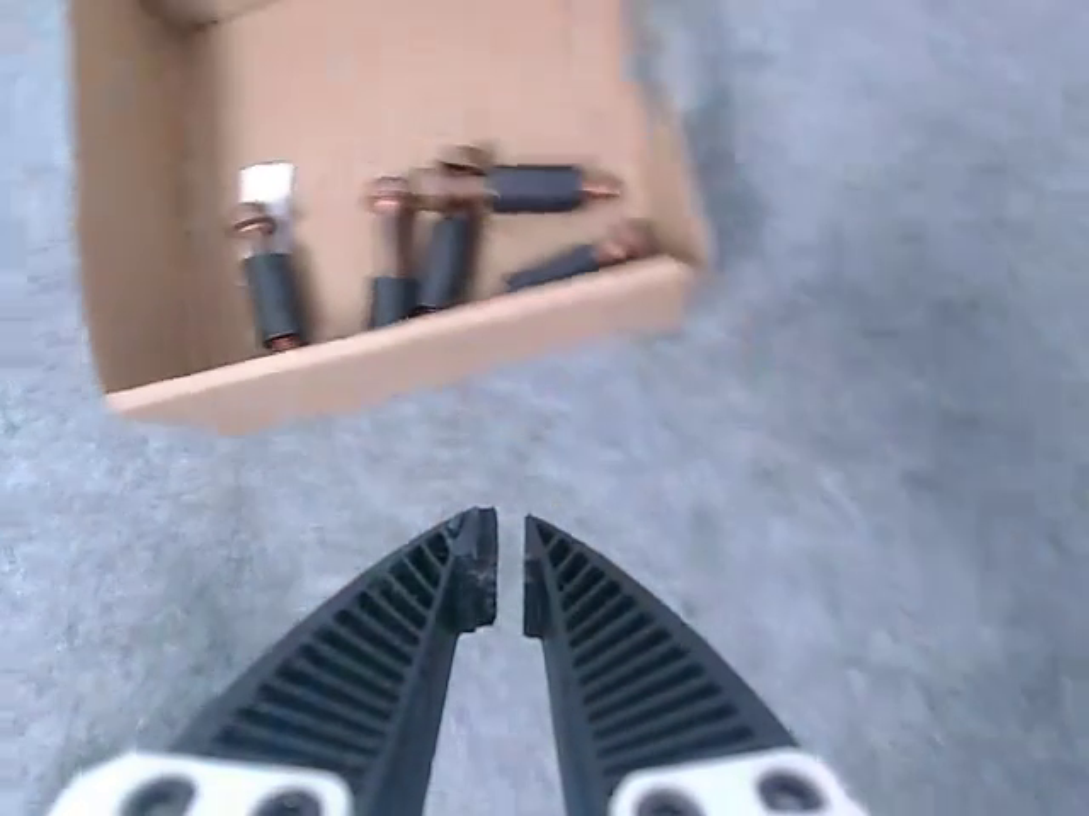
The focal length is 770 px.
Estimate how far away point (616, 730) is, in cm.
8.6
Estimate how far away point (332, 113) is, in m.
0.317
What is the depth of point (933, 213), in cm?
28.1
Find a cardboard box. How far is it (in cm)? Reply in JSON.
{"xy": [194, 89], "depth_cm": 32.7}
